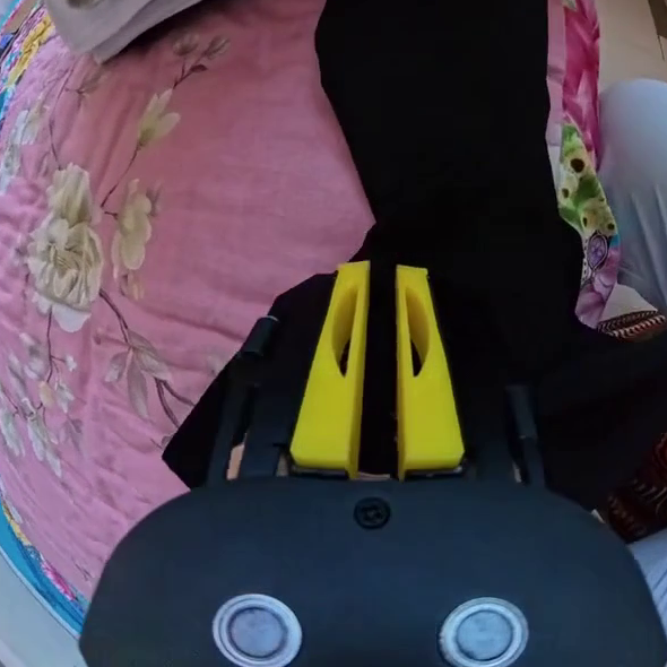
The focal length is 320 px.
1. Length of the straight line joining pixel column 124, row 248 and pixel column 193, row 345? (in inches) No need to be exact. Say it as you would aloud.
Four inches.
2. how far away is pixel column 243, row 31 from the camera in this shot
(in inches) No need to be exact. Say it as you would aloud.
Eight inches.
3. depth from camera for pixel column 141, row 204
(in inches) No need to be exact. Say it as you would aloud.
Nine inches.
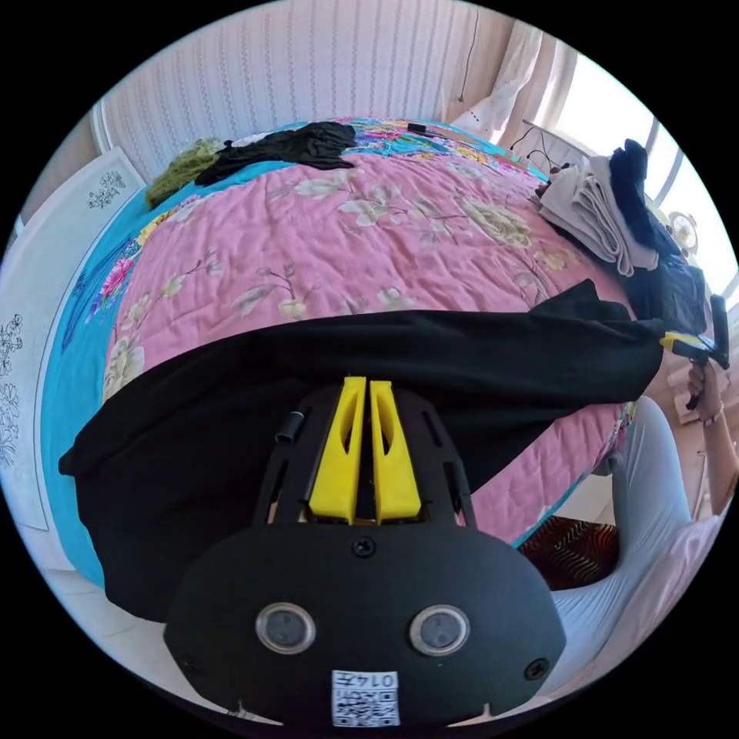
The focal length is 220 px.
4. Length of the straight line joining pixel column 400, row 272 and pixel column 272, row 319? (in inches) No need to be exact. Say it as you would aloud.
Seven inches.
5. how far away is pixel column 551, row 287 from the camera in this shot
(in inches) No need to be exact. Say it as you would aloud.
Twelve inches.
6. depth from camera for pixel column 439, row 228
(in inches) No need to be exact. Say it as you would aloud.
Thirteen inches.
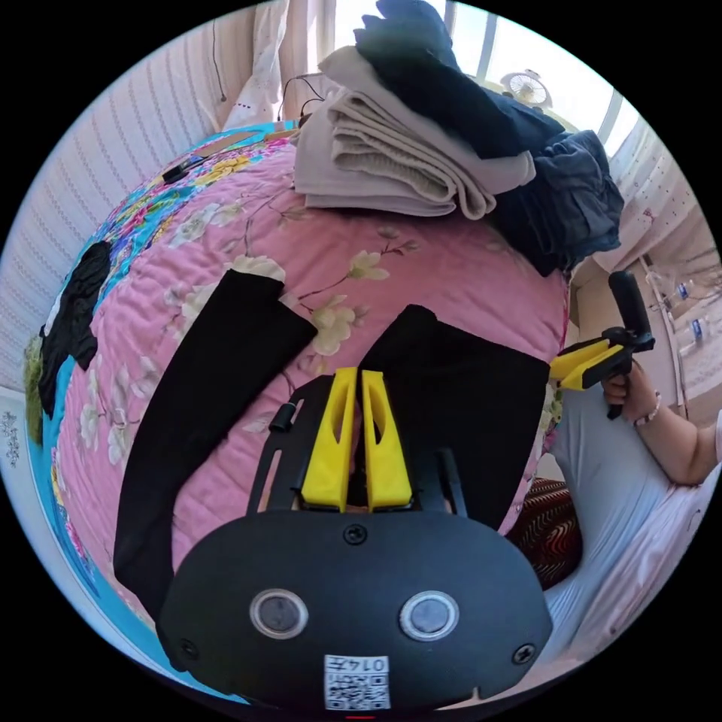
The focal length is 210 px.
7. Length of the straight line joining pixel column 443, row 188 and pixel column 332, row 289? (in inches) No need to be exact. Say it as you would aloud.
Eight inches.
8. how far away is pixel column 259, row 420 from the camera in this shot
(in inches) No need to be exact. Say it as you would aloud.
Eight inches.
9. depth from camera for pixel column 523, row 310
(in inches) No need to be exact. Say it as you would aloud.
Eleven inches.
